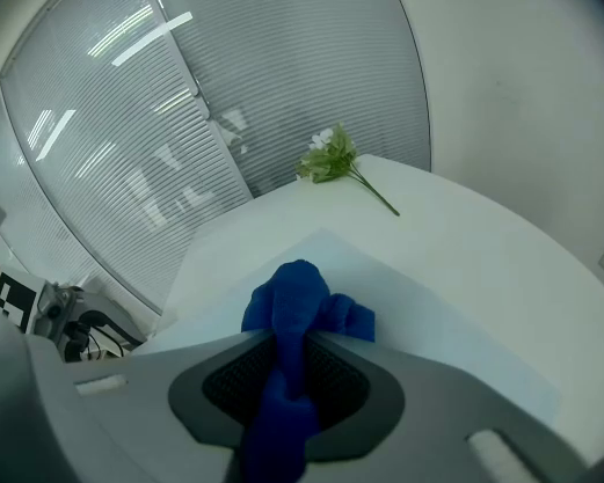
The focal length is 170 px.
How far back from the lens is the surface at (391, 216)? [centimetres]
~26.0 centimeters.
How far back from the lens is the surface at (250, 94)? [centimetres]
~55.4 centimeters.
How far back from the lens is the surface at (337, 288)? [centimetres]
~19.5 centimeters.
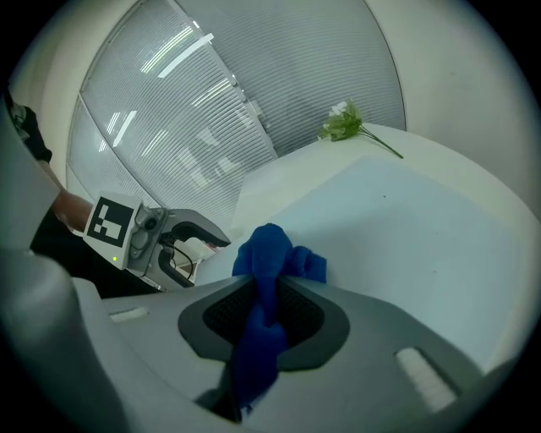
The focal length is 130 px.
How far back from the lens is the surface at (303, 172)? [centimetres]
~33.6 centimeters.
How far back from the lens is the surface at (204, 253)? [centimetres]
~144.5 centimeters.
How far back from the lens is the surface at (351, 114)? [centimetres]
~30.3 centimeters.
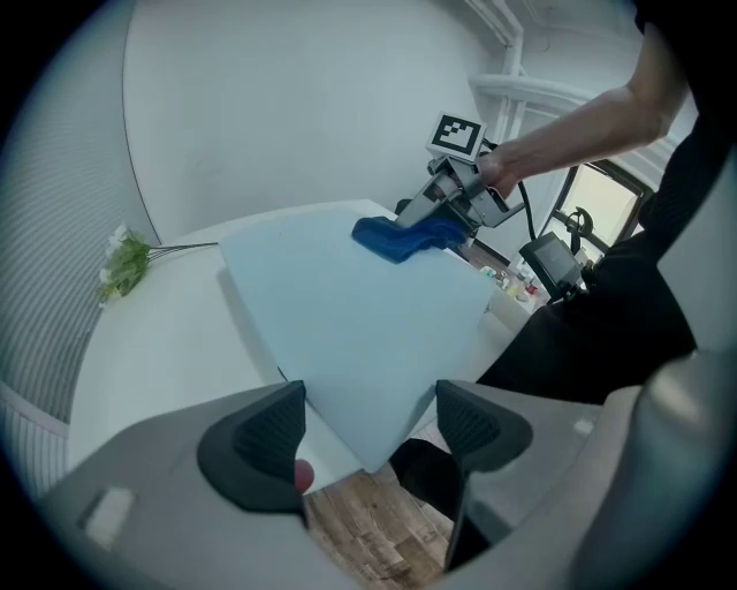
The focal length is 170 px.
How far back from the lens is the surface at (229, 347)? [centimetres]
~16.3 centimeters.
How far back from the lens is the surface at (317, 452)? [centimetres]
~10.5 centimeters.
How far back from the lens is the surface at (334, 159)? [centimetres]
~113.8 centimeters.
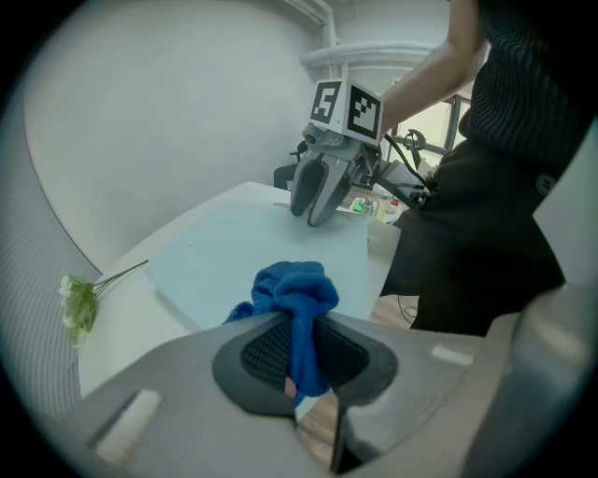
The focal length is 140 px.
How far back from the lens is the surface at (363, 143)? [centimetres]
~13.7 centimeters.
How far back from the lens is the surface at (334, 296)? [centimetres]
~9.9 centimeters.
How far back from the lens is the surface at (377, 138)? [centimetres]
~13.6 centimeters.
